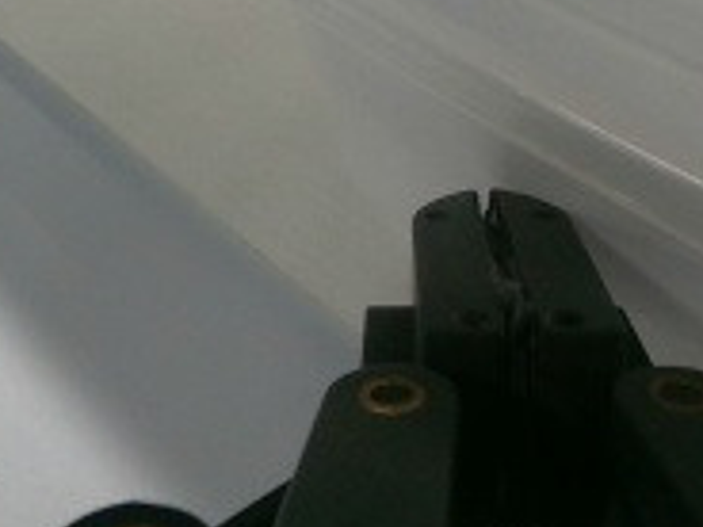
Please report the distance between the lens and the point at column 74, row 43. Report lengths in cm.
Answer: 19.5 cm.
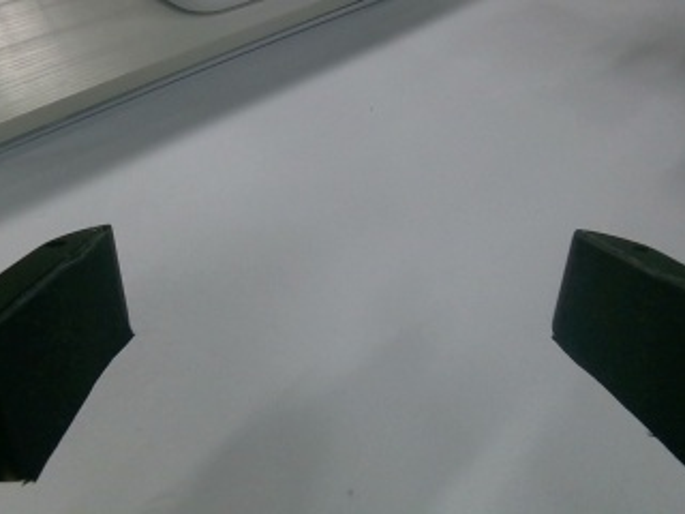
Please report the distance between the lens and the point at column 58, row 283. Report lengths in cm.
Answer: 7.1 cm.
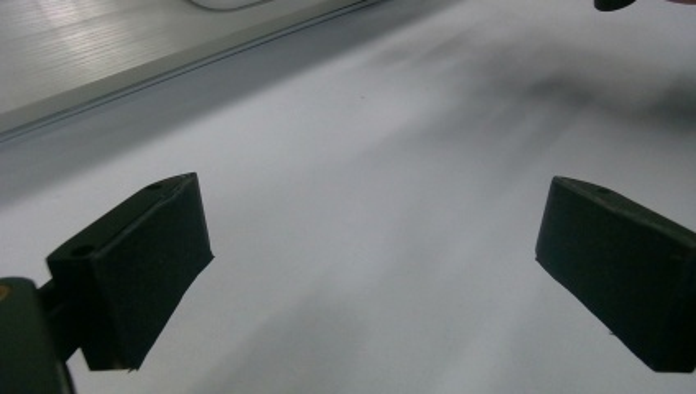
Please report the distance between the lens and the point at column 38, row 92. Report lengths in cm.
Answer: 17.7 cm.
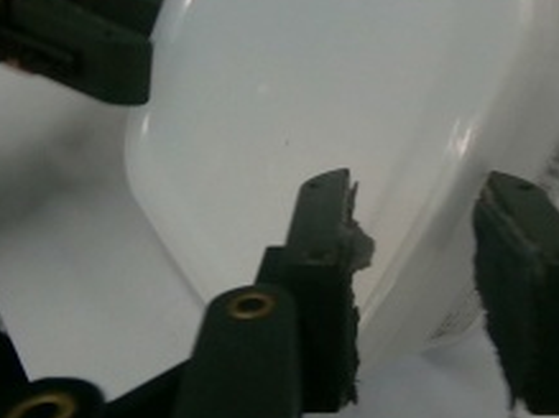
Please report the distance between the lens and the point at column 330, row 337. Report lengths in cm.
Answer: 7.2 cm.
